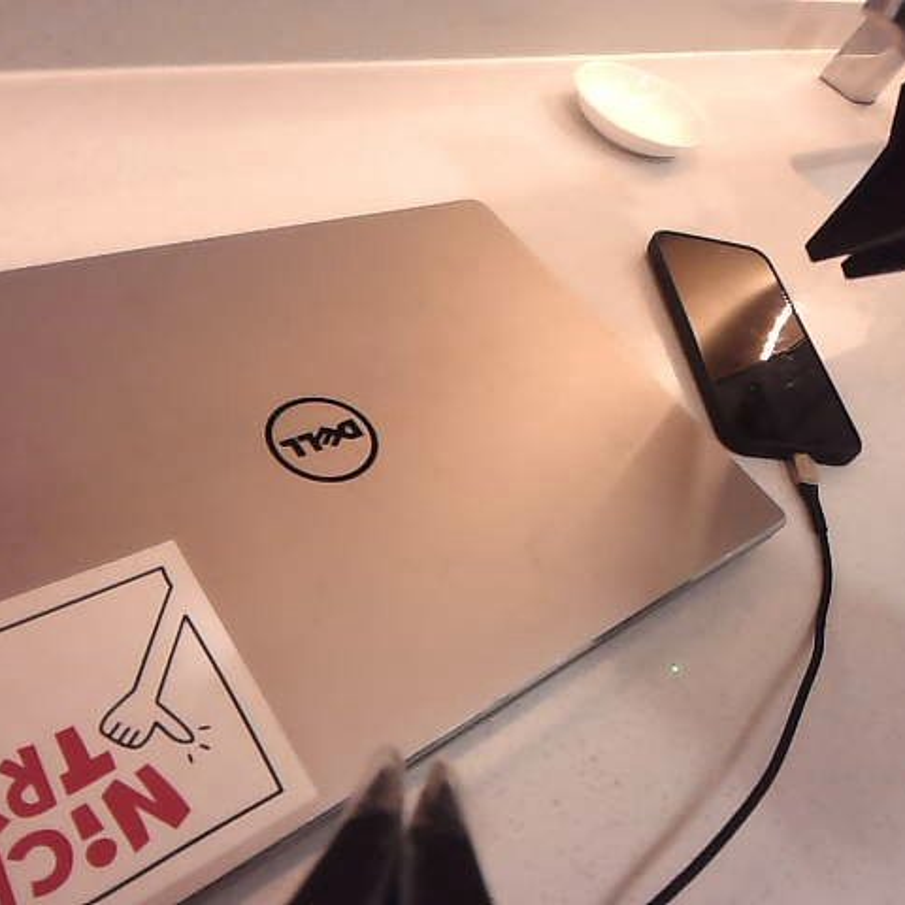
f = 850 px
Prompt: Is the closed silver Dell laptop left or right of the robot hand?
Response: Left.

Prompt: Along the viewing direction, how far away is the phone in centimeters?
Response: Roughly 45.6 centimetres.

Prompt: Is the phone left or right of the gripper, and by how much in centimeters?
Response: Right by 14.4 centimetres.

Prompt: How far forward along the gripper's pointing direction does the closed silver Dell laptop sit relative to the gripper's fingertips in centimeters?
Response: Roughly 19.7 centimetres.

